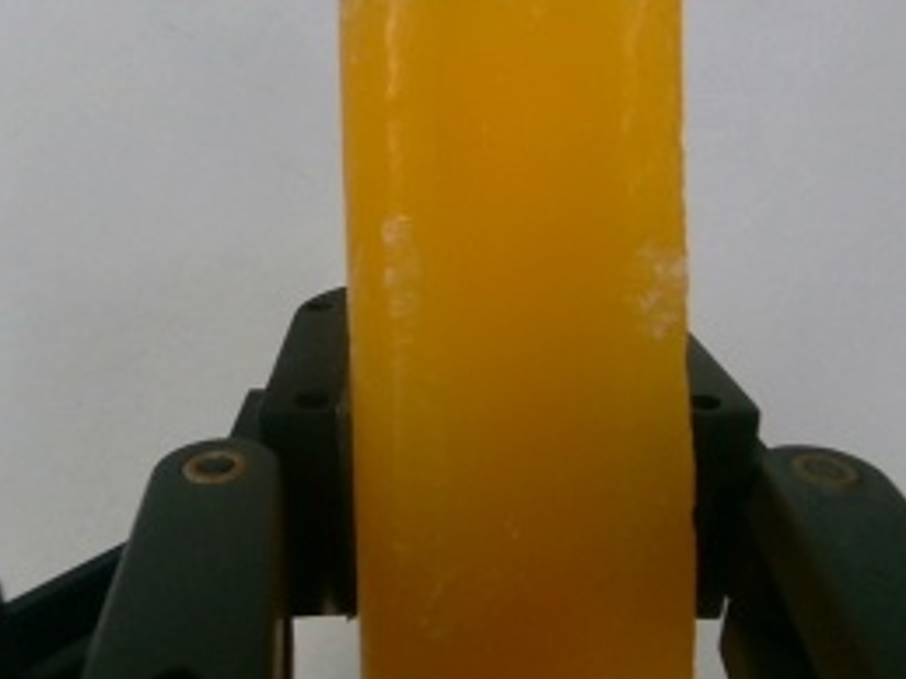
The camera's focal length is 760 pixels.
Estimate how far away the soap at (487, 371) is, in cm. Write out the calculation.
Real size ≈ 3.3 cm
Endpoints: (352, 375), (684, 367)
Apparent size = sqrt((684 - 352)^2 + (375 - 367)^2) = 332 px
Distance from the camera = focal length * real size / apparent size = 760 * 3.3 / 332 = 7.6 cm
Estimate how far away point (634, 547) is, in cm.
7.5
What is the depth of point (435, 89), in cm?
7.2
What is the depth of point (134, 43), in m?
0.19
